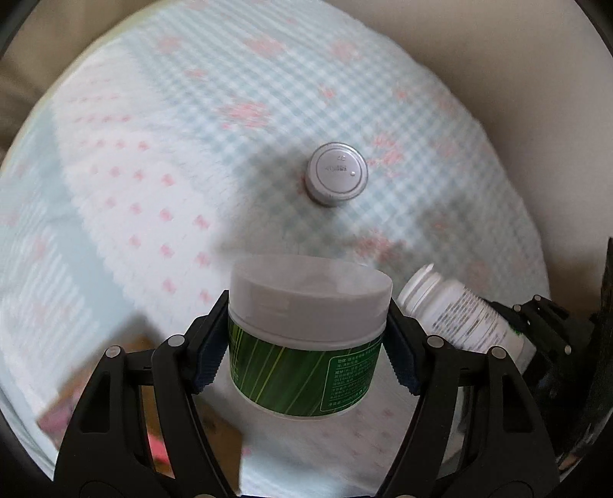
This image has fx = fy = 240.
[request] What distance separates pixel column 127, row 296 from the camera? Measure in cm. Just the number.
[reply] 20.5
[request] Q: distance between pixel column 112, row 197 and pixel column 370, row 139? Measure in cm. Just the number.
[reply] 31.8
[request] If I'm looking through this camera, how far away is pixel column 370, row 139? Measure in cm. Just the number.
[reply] 25.2
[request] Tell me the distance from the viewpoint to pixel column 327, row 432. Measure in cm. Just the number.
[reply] 21.4
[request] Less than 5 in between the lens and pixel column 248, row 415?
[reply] no
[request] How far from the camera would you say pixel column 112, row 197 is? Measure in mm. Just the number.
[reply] 210
